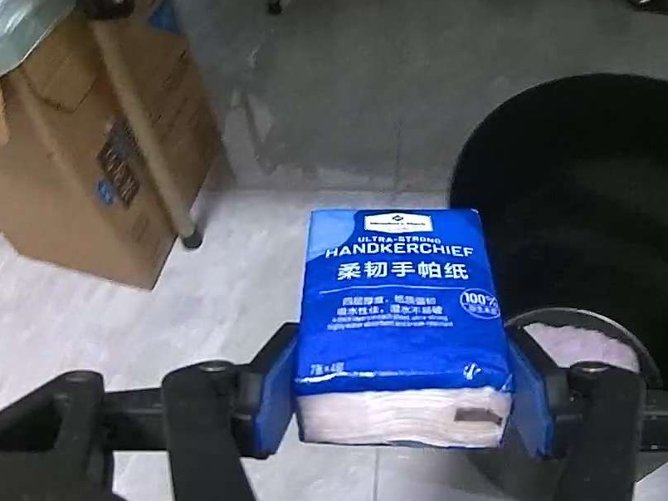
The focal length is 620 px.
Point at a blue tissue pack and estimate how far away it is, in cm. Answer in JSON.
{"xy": [399, 306], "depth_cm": 14.0}
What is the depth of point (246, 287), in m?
0.604
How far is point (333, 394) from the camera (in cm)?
12.0
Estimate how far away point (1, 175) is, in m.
0.488
